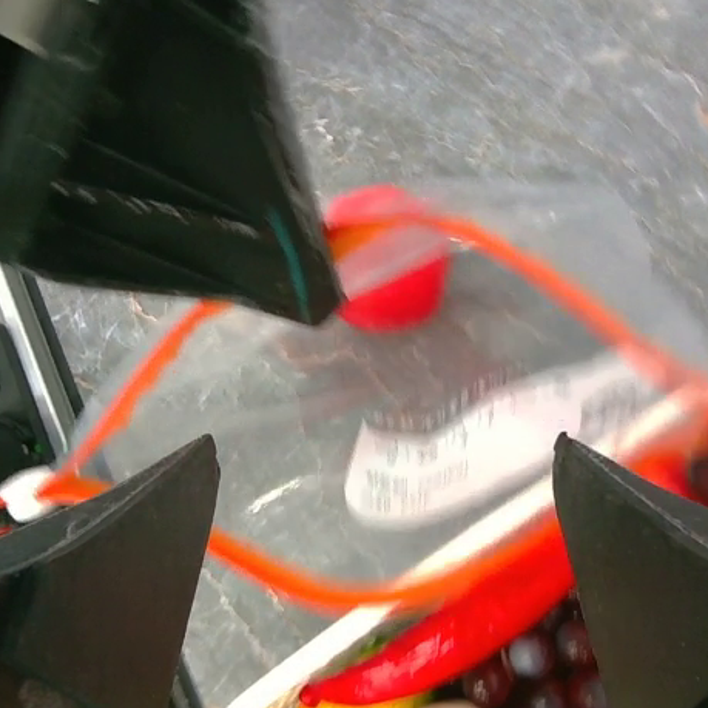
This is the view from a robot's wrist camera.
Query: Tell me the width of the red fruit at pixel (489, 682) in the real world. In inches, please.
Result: 0.8 inches
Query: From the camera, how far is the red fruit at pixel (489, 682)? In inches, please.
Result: 10.2 inches
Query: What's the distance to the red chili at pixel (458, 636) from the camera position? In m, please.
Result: 0.253 metres
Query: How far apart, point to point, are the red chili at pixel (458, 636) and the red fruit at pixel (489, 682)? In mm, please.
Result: 28 millimetres
